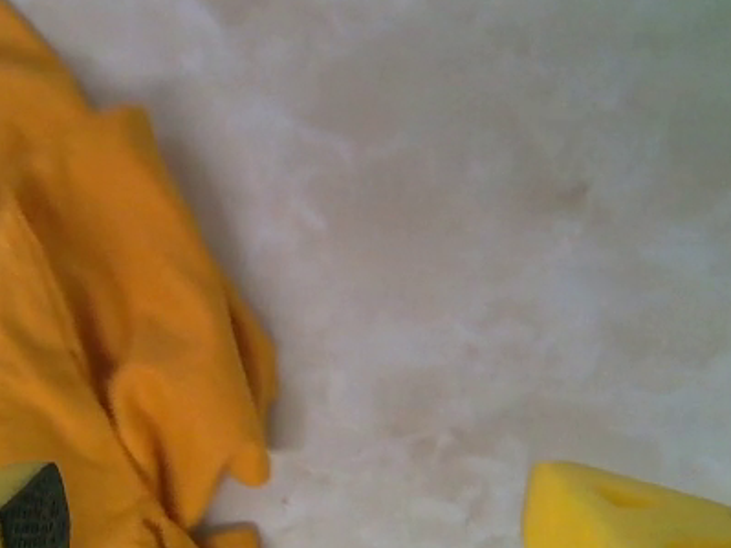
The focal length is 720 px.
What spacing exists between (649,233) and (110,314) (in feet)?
0.562

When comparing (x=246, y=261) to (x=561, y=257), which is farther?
(x=246, y=261)

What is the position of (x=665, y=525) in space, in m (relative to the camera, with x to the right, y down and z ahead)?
(0.030, 0.025, 0.077)

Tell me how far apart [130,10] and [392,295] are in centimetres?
16.2

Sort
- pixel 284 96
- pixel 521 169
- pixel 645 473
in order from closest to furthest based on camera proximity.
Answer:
pixel 645 473, pixel 521 169, pixel 284 96

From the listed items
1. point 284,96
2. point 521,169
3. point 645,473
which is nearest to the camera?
point 645,473

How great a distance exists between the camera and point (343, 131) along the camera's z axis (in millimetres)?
253

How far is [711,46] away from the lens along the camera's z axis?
229mm

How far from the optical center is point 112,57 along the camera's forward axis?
281 mm

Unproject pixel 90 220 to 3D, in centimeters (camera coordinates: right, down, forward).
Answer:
(-9.3, -1.8, 23.6)

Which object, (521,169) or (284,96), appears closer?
(521,169)

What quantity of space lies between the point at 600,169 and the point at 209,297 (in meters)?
0.130

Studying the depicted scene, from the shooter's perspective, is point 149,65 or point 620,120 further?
point 149,65

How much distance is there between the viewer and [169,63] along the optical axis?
27.4cm

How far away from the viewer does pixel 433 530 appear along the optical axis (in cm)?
22.7

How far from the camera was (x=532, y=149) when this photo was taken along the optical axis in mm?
237

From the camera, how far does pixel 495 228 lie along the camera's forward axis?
23.6 cm

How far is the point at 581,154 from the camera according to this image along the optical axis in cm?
23.3

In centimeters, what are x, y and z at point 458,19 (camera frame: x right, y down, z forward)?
(3.2, -8.8, 24.9)

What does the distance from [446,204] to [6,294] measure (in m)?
0.143

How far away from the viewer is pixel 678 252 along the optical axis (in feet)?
0.730

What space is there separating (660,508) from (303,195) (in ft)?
0.615

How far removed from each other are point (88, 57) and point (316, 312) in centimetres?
14.7
